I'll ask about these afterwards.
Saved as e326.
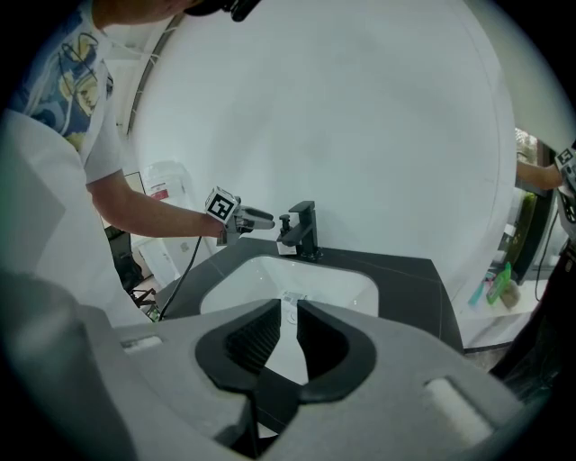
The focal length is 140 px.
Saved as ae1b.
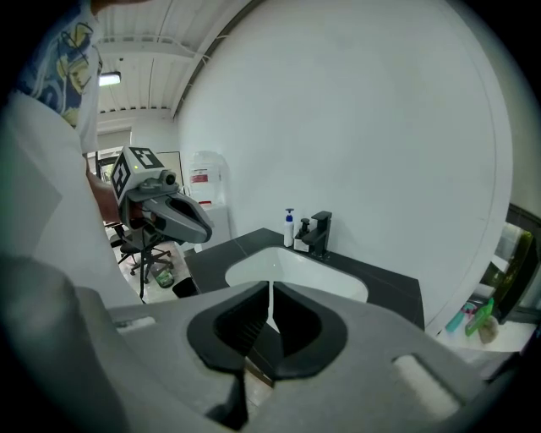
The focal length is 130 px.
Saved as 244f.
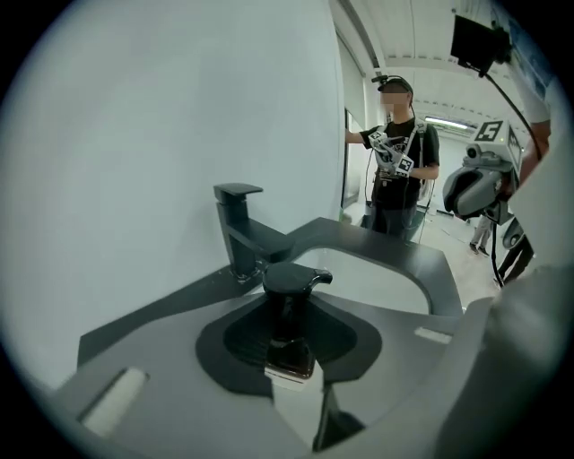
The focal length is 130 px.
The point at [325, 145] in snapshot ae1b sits 43 cm from the camera.
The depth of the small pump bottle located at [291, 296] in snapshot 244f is 9 cm.
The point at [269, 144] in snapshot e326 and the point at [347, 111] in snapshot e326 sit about 27 cm from each other.
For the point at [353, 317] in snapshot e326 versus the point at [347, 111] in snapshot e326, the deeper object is the point at [347, 111] in snapshot e326.
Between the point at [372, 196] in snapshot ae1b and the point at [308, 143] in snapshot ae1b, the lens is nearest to the point at [372, 196] in snapshot ae1b.
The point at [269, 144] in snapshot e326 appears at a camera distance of 42 cm.
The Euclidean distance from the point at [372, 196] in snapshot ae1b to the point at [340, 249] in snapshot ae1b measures 24 cm.
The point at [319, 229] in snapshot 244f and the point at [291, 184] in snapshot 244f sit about 18 cm from each other.
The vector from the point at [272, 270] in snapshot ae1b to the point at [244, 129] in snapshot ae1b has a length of 80 cm.
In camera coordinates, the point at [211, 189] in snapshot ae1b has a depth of 95 cm.
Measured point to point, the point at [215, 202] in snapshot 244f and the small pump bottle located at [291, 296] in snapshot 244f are 23 cm apart.
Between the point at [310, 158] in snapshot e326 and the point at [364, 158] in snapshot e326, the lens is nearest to the point at [364, 158] in snapshot e326.
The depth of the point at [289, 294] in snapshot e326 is 43 cm.
